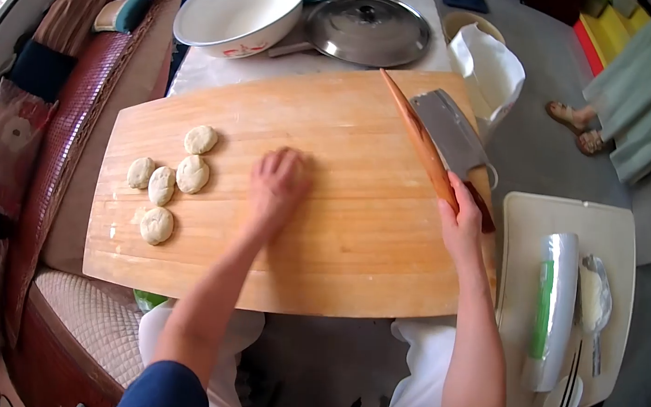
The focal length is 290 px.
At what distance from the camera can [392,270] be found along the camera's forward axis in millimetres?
455

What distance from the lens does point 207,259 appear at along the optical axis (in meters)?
0.502

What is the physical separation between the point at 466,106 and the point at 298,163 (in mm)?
370

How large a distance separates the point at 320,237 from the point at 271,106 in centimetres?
30.2

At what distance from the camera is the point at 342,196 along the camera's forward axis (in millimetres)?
501

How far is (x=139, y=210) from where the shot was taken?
1.819 feet

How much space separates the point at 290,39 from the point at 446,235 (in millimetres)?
567

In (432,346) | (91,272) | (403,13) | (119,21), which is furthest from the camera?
(119,21)

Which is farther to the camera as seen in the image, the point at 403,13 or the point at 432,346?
the point at 403,13

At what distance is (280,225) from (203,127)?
289 millimetres

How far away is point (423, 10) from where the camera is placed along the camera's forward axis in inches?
24.66

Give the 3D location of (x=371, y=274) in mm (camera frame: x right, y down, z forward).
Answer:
(77, 116, 456)

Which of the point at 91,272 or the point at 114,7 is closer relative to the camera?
the point at 91,272

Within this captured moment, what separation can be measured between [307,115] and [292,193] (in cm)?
17.3

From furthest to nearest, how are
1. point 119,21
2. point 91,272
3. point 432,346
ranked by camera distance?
point 119,21 > point 91,272 > point 432,346

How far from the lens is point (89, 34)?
938 mm

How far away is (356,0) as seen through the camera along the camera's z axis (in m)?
0.624

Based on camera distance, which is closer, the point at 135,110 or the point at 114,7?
the point at 135,110

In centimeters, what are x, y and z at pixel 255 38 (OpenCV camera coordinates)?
(-15.8, -38.9, 57.4)

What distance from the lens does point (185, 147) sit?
0.561 metres

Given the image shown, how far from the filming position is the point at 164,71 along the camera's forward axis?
3.307 ft

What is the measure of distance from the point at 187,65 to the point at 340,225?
2.147 feet

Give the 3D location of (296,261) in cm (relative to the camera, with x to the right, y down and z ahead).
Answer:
(-4.8, 9.8, 47.2)
